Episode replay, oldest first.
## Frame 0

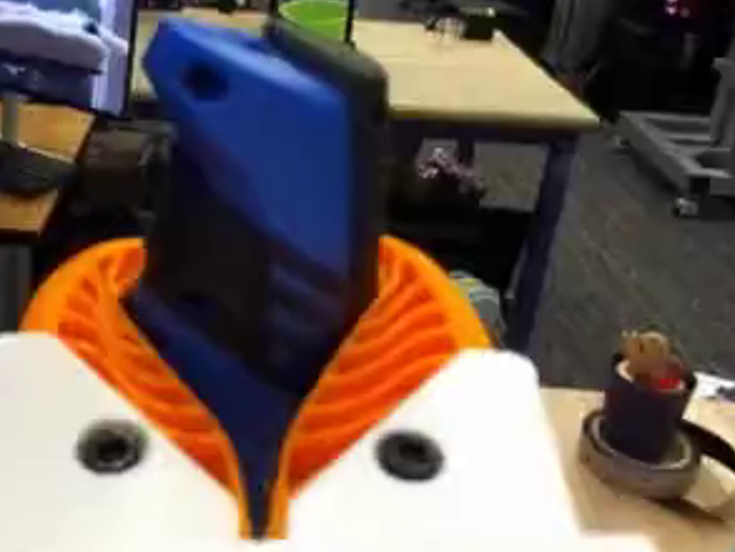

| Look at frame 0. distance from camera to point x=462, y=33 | 3.2 m |
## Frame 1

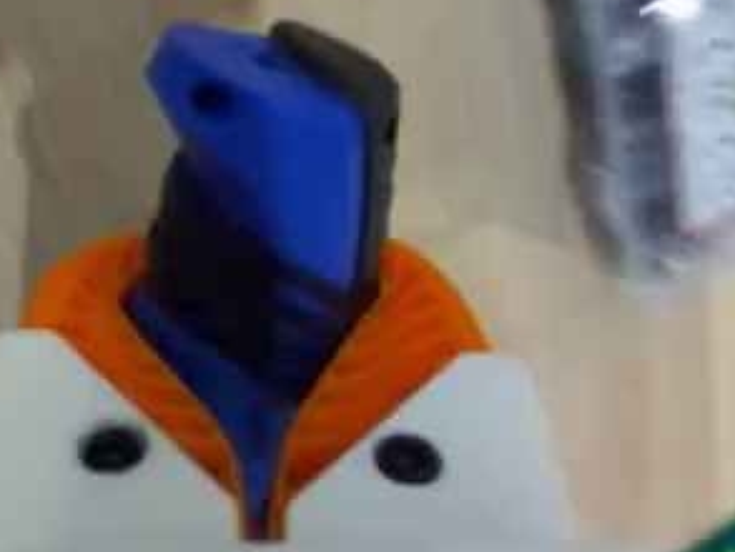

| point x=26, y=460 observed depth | 0.1 m |
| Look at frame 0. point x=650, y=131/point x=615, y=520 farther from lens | point x=650, y=131 |
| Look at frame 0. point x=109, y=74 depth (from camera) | 1.5 m |
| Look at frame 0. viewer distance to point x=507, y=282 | 2.6 m |
